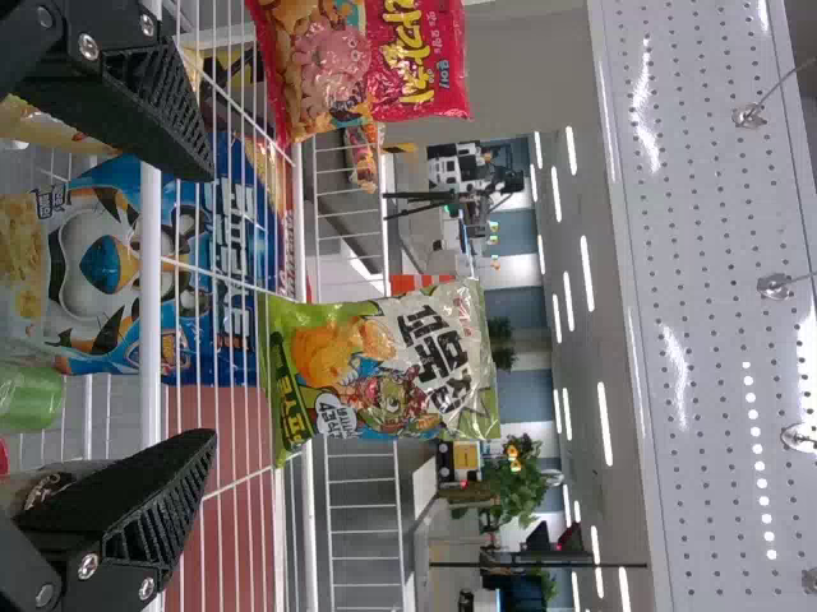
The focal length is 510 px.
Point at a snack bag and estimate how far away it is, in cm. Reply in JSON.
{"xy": [387, 369], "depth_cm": 46.9}
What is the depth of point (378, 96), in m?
0.541
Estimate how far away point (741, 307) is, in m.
0.478
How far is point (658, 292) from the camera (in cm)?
49.3
